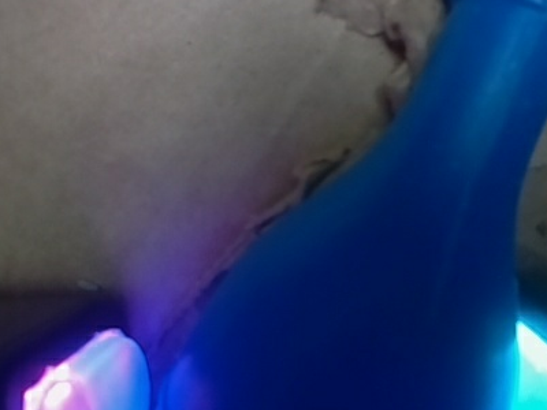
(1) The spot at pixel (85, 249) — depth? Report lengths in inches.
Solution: Approximately 2.4 in.
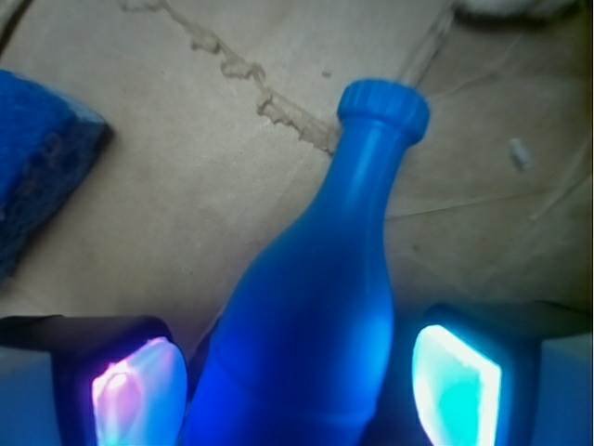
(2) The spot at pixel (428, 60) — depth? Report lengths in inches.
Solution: Approximately 2.8 in.
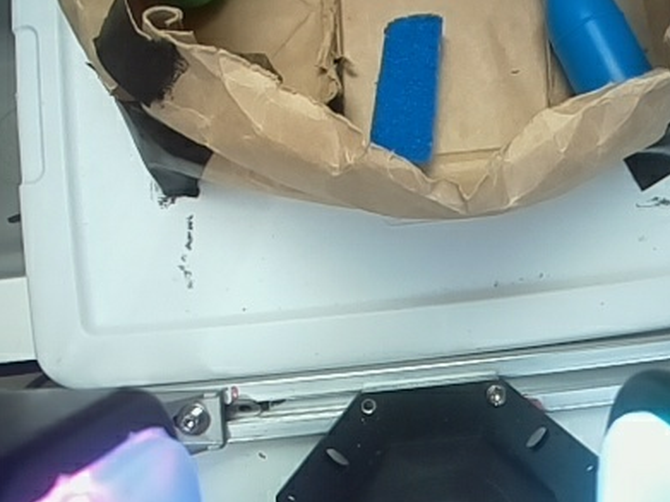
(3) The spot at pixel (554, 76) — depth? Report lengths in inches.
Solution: Approximately 10.5 in.
